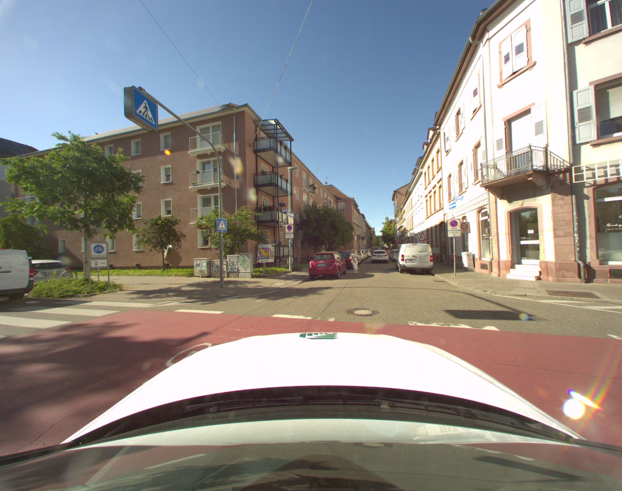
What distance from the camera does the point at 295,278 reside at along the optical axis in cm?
1329

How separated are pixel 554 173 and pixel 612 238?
9.78ft

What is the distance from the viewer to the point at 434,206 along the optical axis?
24293mm

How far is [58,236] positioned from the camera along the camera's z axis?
23360mm

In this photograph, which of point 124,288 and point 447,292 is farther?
point 124,288

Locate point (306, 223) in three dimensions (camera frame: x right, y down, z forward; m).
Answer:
(-1.08, -2.36, 27.20)

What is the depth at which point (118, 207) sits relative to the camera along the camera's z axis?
1082 centimetres

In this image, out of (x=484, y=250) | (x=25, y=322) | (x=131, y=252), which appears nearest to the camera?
(x=25, y=322)

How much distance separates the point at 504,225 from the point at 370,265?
458 inches

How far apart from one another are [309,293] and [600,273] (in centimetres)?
1039

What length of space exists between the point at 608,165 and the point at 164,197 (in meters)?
25.7

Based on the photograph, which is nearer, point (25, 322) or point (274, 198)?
point (25, 322)

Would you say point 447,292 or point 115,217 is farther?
point 115,217

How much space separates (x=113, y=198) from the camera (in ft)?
34.6

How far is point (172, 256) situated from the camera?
63.5 ft

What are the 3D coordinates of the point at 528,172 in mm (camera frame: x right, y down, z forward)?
(8148, -2703, 8915)

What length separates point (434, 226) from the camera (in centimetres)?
2432

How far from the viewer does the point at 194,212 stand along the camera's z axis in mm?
18671

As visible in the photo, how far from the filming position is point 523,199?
392 inches

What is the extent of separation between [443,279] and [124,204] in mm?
16994

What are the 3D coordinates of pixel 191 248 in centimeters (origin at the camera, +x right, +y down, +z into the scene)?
(-999, 33, 1877)

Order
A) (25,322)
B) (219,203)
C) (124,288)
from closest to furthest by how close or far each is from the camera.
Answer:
(25,322) → (124,288) → (219,203)

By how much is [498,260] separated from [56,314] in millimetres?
16468
